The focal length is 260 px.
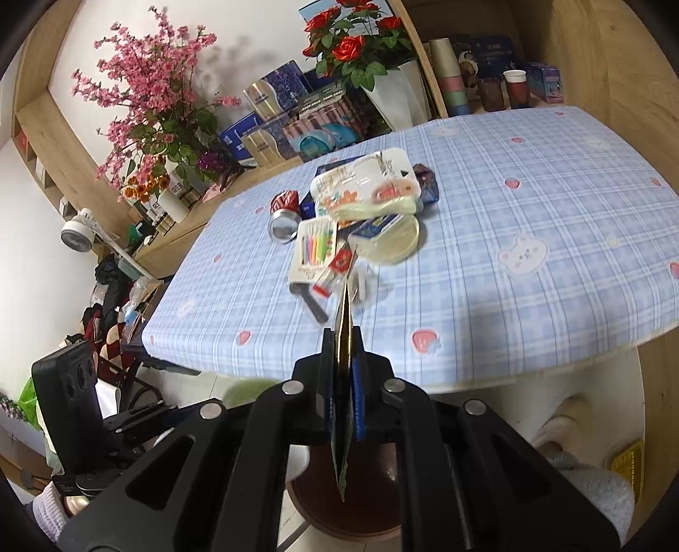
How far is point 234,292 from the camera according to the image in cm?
44.5

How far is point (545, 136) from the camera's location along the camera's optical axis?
13.33 inches

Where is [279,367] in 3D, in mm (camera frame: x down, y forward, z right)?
(121, 309, -77)

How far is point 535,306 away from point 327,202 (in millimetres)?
327

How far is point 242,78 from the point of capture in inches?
32.18

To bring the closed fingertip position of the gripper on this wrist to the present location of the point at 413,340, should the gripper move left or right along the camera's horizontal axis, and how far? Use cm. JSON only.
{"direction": "right", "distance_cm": 7.1}

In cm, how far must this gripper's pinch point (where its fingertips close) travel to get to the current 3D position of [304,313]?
21.3

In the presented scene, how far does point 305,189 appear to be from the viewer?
0.579 m

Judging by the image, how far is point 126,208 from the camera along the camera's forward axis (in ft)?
4.989

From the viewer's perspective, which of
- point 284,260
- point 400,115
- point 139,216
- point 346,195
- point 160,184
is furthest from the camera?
point 139,216

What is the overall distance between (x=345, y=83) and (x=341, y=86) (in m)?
0.019

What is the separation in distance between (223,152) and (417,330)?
1150mm

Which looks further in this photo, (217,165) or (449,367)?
(217,165)

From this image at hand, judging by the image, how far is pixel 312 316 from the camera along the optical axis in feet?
1.073

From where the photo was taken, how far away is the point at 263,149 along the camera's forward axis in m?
0.880

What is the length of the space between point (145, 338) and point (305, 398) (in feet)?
2.246

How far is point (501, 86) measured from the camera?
18.36 inches

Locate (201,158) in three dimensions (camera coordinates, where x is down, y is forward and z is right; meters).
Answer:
(-0.524, 1.005, -0.638)

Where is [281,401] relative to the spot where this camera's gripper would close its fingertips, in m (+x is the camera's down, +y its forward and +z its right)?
(0.003, -0.057, -0.019)

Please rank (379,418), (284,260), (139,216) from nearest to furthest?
(379,418)
(284,260)
(139,216)

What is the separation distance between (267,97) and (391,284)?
81.5 centimetres

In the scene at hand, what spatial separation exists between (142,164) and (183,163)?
15.30 inches

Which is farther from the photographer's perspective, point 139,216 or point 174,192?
point 139,216

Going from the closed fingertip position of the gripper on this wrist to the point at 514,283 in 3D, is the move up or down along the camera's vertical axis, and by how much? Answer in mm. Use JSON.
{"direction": "up", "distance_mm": 25}

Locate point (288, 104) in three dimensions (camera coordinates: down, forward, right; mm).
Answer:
(-577, 756, -178)

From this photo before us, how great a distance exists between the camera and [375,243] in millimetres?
299

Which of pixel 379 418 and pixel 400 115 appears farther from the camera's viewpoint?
pixel 400 115
